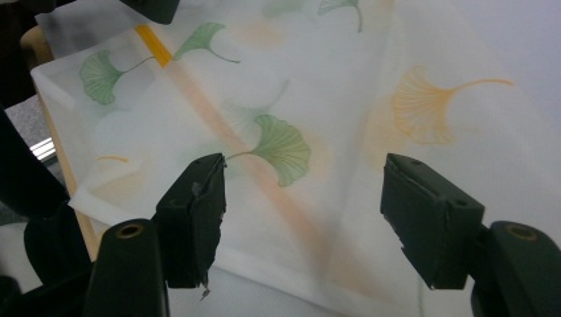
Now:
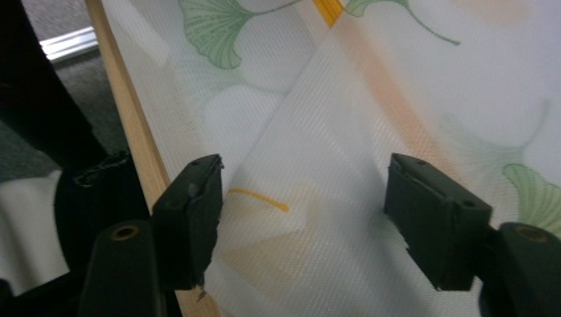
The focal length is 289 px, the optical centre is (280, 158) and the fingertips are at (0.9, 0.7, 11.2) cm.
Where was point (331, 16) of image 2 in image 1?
[164, 63]
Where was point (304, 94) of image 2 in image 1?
[148, 106]
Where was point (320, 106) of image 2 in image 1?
[155, 109]
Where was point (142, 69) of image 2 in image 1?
[60, 115]
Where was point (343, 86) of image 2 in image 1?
[168, 96]
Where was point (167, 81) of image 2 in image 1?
[74, 118]
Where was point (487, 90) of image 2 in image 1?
[253, 82]
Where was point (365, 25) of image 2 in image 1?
[184, 64]
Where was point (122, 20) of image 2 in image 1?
[49, 93]
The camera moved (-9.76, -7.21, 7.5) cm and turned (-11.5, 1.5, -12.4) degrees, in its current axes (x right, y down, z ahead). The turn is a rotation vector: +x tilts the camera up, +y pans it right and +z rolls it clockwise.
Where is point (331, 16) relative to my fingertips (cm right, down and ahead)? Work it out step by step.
Match in image 1: (164, 63)
Lens distortion: small
Corrected for the turn = (164, 63) rotated by (11.5, -1.5, 12.4) degrees = (175, -35)
Disparity in x = 175 - 331 = -156 px
Pixels from centre = 175 - 280 = -105 px
Depth = (focal length · move right - pixels from centre · move ahead) / disparity = (289 · (-9.76) - (-105) · 7.5) / (-156) = (-2820.64 - (-787.5)) / (-156) = -2033.14 / (-156) = 13.0 cm
Right of the camera = (x - centre x) · depth / focal length = (331 - 280) · 13.0 / 289 = 2.3 cm
Down from the camera = (y - centre y) · depth / focal length = (16 - 158) · 13.0 / 289 = -6.4 cm
Offset = (right, down, depth) - fingertips = (2.3, -6.4, 13.0) - (0.9, 0.7, 11.2) = (1.4, -7.1, 1.8) cm
Would the fingertips close on that exact spot? no
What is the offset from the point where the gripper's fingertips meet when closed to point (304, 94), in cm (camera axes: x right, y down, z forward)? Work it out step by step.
Match in image 1: (148, 106)
Lens distortion: small
Corrected for the turn = (148, 106) rotated by (11.5, -1.5, 12.4) degrees = (151, 11)
Disparity in x = 151 - 304 = -153 px
Pixels from centre = 151 - 280 = -129 px
Depth = (focal length · move right - pixels from centre · move ahead) / disparity = (289 · (-9.76) - (-129) · 7.5) / (-153) = (-2820.64 - (-967.5)) / (-153) = -1853.14 / (-153) = 12.1 cm
Right of the camera = (x - centre x) · depth / focal length = (304 - 280) · 12.1 / 289 = 1.0 cm
Down from the camera = (y - centre y) · depth / focal length = (94 - 158) · 12.1 / 289 = -2.7 cm
Offset = (right, down, depth) - fingertips = (1.0, -2.7, 12.1) - (0.9, 0.7, 11.2) = (0.1, -3.4, 0.9) cm
Would the fingertips close on that exact spot? no
